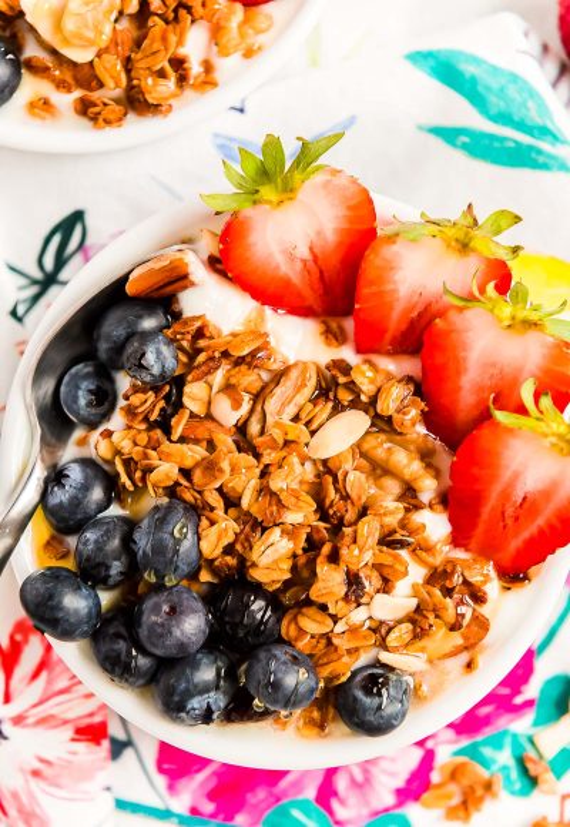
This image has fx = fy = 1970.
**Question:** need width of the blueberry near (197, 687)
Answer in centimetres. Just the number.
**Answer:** 1.7

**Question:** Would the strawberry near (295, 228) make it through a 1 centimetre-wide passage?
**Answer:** no

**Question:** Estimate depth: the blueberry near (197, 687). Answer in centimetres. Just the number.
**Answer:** 39.4

